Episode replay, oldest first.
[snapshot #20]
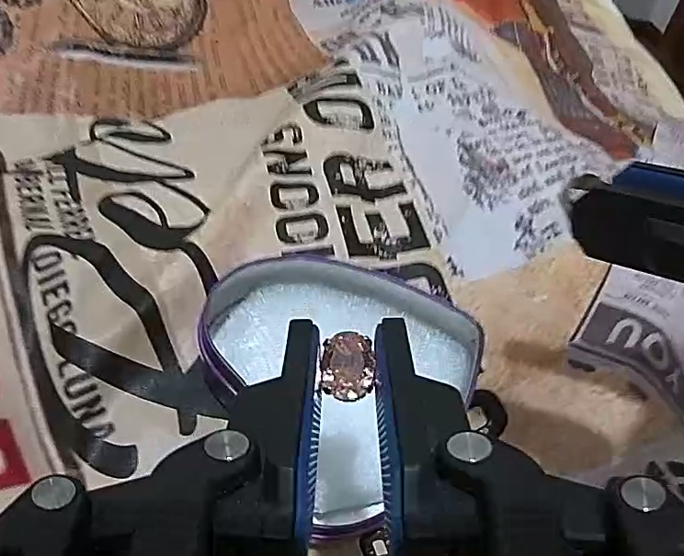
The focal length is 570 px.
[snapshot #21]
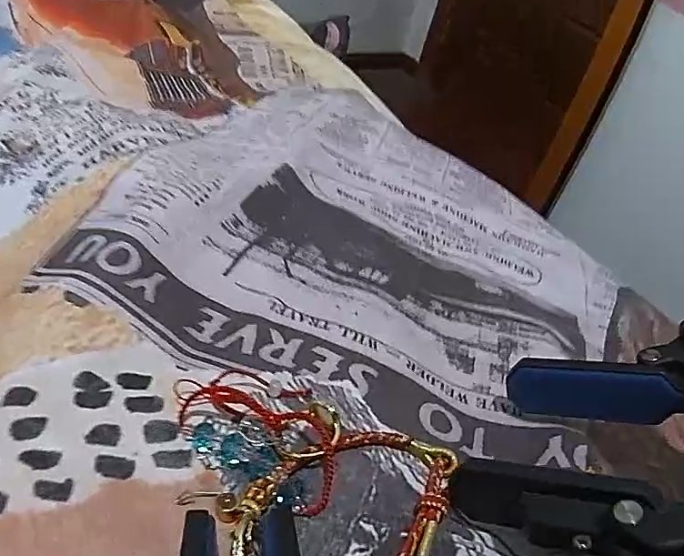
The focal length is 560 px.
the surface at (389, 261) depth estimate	257 mm
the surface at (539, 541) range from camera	115 mm
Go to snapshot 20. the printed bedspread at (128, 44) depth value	386 mm
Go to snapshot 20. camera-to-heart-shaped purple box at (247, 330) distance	203 mm
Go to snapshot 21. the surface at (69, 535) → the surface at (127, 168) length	169 mm
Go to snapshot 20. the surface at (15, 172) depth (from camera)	245 mm
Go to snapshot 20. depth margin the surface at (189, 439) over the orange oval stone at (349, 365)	64 mm
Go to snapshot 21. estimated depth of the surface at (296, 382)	169 mm
